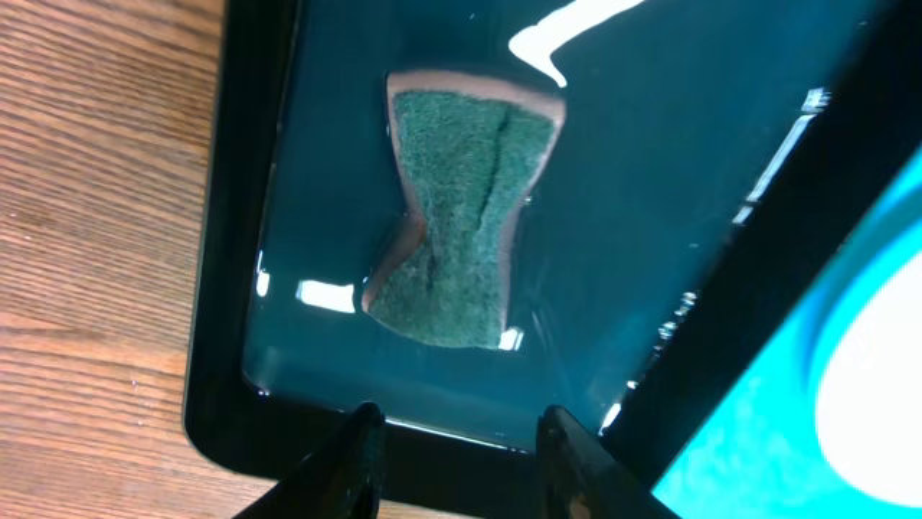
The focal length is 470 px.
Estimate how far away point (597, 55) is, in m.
0.15
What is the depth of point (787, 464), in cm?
24.9
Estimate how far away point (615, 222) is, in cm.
17.9
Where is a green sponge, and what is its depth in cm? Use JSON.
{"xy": [468, 216], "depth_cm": 15.4}
